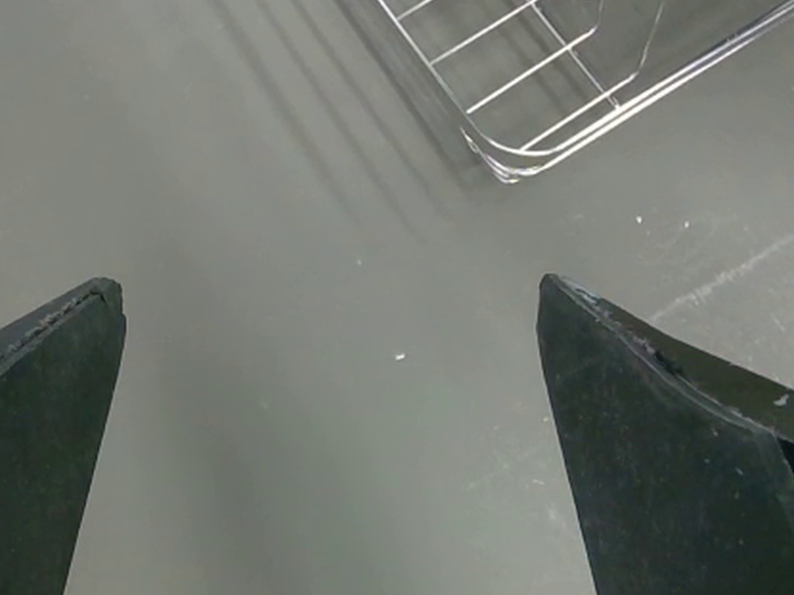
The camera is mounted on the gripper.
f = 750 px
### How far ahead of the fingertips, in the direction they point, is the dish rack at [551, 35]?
Roughly 9.0 inches.

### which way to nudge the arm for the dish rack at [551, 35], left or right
Right.

